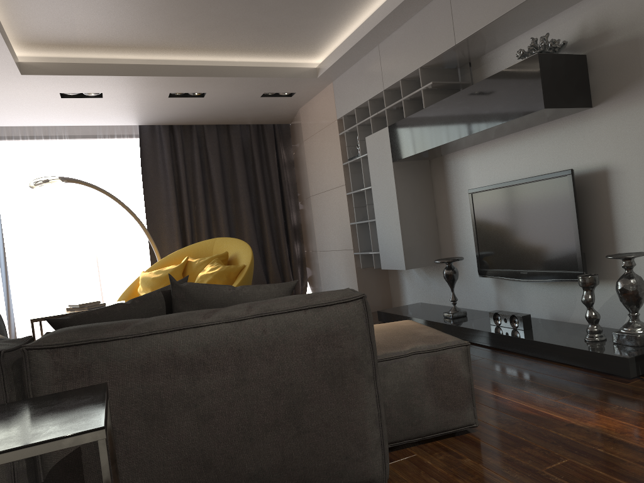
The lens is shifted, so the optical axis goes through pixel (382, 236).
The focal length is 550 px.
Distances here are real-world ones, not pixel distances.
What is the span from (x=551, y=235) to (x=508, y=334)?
2.29 ft

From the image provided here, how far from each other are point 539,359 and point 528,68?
172cm

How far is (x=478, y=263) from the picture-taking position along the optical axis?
4.33m

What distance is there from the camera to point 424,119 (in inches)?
171

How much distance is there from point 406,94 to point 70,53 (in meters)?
2.88

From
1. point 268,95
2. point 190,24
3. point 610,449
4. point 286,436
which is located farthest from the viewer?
point 268,95

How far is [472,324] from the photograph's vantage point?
160 inches

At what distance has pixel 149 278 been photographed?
18.2 feet

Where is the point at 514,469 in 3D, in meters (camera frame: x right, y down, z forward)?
(0.46, 0.81, 1.93)

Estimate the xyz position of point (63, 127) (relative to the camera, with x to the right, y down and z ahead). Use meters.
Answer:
(-3.92, -1.33, 6.79)

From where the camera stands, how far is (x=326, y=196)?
6458mm

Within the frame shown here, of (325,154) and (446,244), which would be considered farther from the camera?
(325,154)

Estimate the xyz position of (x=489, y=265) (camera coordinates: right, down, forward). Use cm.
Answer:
(81, 22, 421)

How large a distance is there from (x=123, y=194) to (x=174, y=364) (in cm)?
609

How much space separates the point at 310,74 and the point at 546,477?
4711mm

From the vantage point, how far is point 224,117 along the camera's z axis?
693 cm

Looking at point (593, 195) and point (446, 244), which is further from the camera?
point (446, 244)

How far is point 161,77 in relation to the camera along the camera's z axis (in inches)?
198

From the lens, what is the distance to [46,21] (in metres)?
4.04

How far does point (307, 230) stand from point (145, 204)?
2.05 meters

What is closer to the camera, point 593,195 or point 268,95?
point 593,195

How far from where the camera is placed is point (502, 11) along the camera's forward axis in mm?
3384

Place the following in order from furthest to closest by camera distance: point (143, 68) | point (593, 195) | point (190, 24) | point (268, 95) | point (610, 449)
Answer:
point (268, 95) → point (143, 68) → point (190, 24) → point (593, 195) → point (610, 449)
